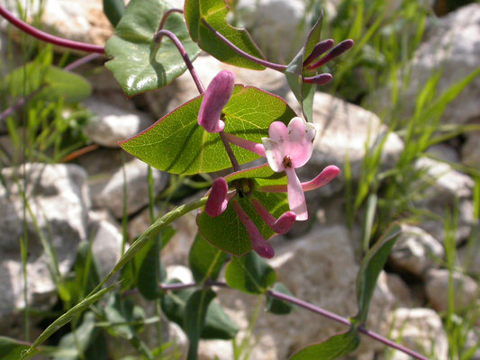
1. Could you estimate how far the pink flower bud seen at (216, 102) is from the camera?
9.2 inches
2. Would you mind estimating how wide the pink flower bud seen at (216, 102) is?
0.3 inches
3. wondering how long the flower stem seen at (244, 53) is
1.3 inches
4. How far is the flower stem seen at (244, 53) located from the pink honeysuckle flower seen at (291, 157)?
2.1 inches
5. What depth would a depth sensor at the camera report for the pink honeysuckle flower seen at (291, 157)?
9.5 inches
